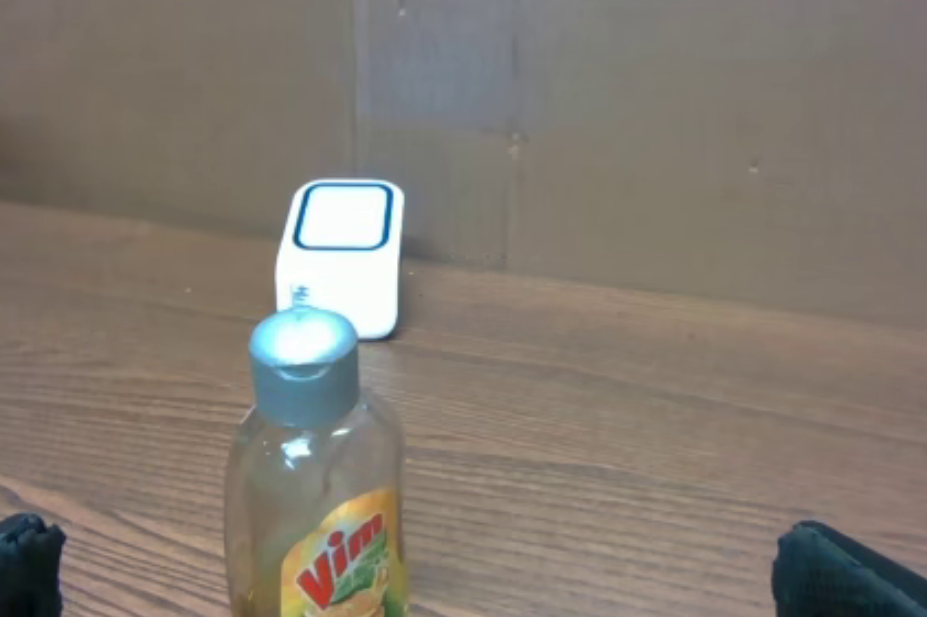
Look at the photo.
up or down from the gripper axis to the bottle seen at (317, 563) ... down
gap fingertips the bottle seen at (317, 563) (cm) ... 14
